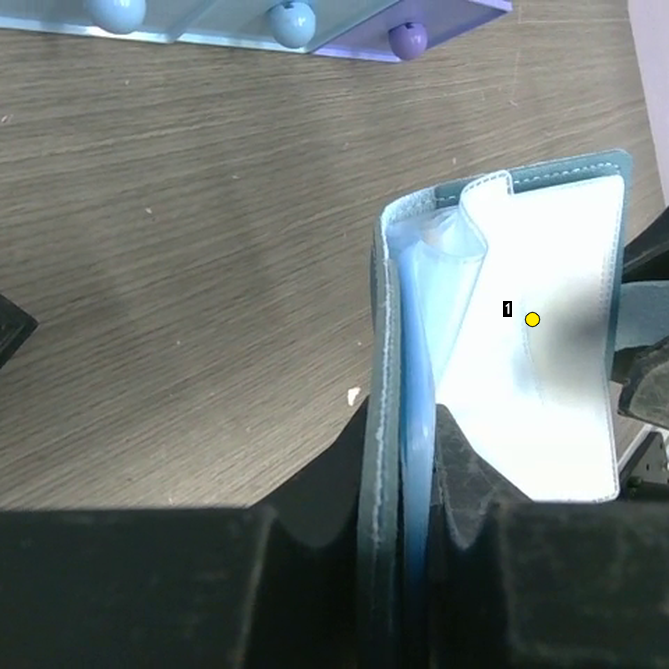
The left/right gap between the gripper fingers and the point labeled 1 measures 3.4 centimetres to the right.
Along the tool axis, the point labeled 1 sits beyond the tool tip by 2.0 centimetres.
